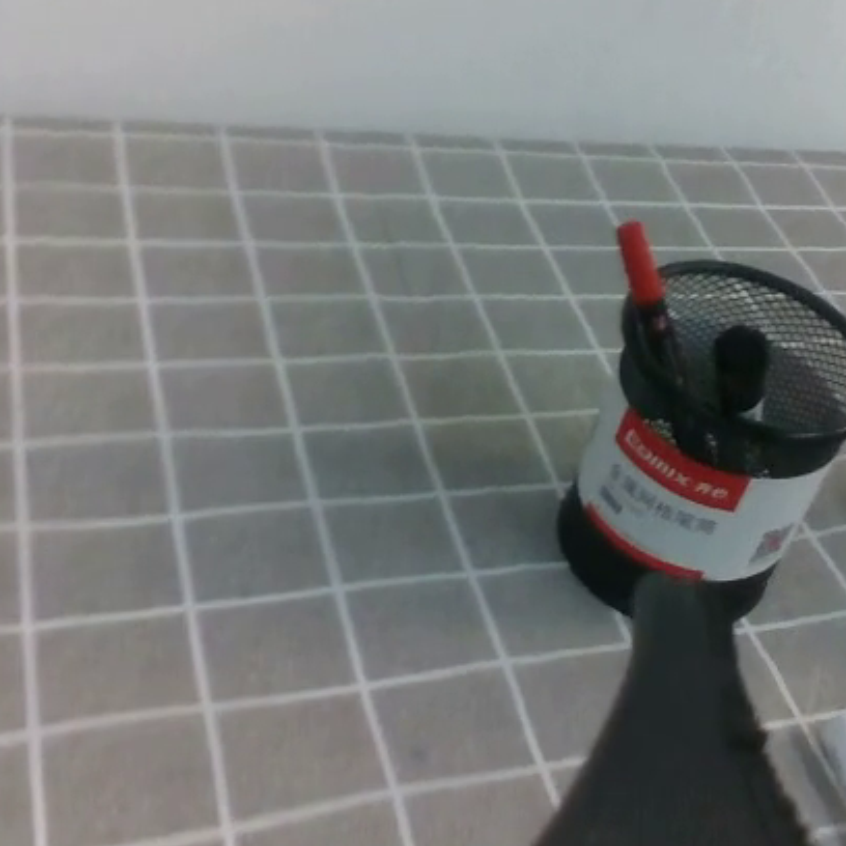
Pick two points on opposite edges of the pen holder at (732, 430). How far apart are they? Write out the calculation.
Actual size ≈ 7.9 cm
Edge pixels: (601, 411), (832, 460)
Size in the image = √((832 − 601)² + (460 − 411)²) = 236 px
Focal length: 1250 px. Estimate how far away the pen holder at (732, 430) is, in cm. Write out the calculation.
Depth = focal length × actual size ÷ size in the image = 1250 × 7.9 ÷ 236 = 41.8 cm
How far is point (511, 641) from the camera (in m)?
0.431
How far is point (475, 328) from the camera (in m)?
0.556
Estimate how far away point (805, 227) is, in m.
0.683
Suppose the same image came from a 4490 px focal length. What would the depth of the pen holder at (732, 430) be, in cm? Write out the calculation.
Depth = focal length × actual size ÷ size in the image = 4490 × 7.9 ÷ 236 = 150.3 cm
